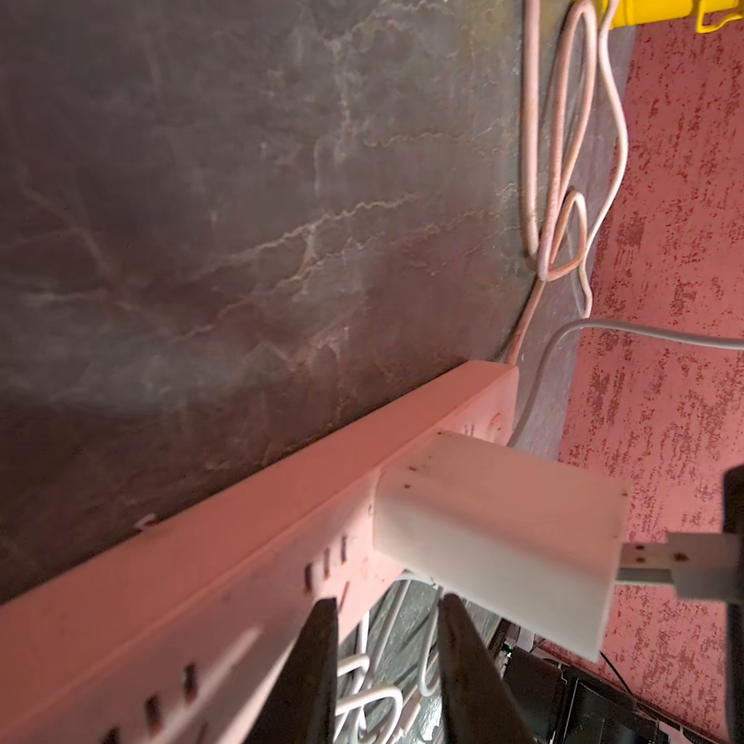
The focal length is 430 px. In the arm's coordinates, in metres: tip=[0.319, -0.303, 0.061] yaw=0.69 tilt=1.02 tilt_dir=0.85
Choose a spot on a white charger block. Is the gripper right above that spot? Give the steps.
White charger block: pixel (495, 545)
Going straight down, the gripper lands at: (327, 584)
Error right in the picture: about 0.017 m
Error up in the picture: about 0.013 m
Picture right, in the arm's axes = (cos(yaw), sin(yaw)) = (cos(0.69), sin(0.69)) = (0.771, 0.637)
Picture up, in the arm's axes = (-sin(yaw), cos(yaw)) = (-0.637, 0.771)
Move = error right * picture right + error up * picture up = 0.017 * (0.771, 0.637) + 0.013 * (-0.637, 0.771) = (0.005, 0.021) m
Goal = tip + move = (0.319, -0.303) + (0.005, 0.021) = (0.324, -0.282) m
Length of the move = sqrt(0.005^2 + 0.021^2) = 0.022 m
Lined up (within 0.02 m)? 0.022 >= 0.02, so no
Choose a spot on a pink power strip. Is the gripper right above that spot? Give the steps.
Pink power strip: pixel (153, 591)
Going straight down, the gripper lands at: (327, 584)
Error right in the picture: about -0.035 m
Error up in the picture: about 0.022 m
Picture right, in the arm's axes = (cos(yaw), sin(yaw)) = (cos(0.69), sin(0.69)) = (0.771, 0.637)
Picture up, in the arm's axes = (-sin(yaw), cos(yaw)) = (-0.637, 0.771)
Move = error right * picture right + error up * picture up = -0.035 * (0.771, 0.637) + 0.022 * (-0.637, 0.771) = (-0.041, -0.005) m
Goal = tip + move = (0.319, -0.303) + (-0.041, -0.005) = (0.278, -0.308) m
Length of the move = sqrt((-0.041)^2 + (-0.005)^2) = 0.041 m
Lined up (within 0.02 m)? 0.041 >= 0.02, so no
